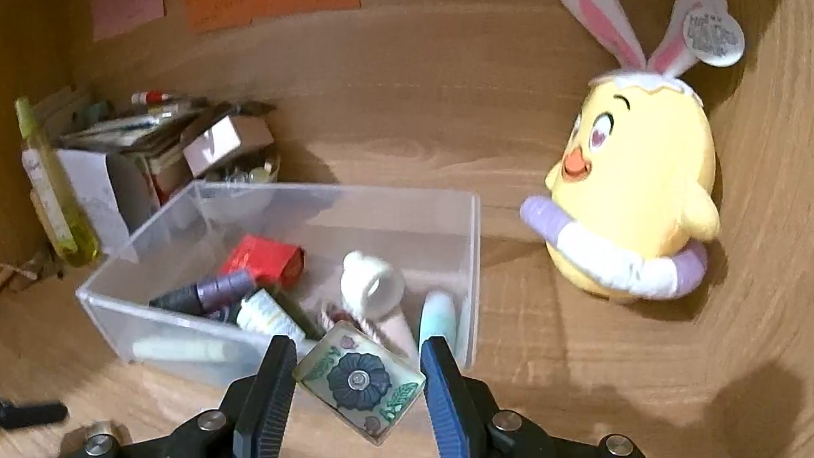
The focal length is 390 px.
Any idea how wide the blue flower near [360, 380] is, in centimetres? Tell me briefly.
Something like 1.9cm.

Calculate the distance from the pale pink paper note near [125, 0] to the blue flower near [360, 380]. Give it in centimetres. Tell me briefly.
Somewhere around 52.9cm.

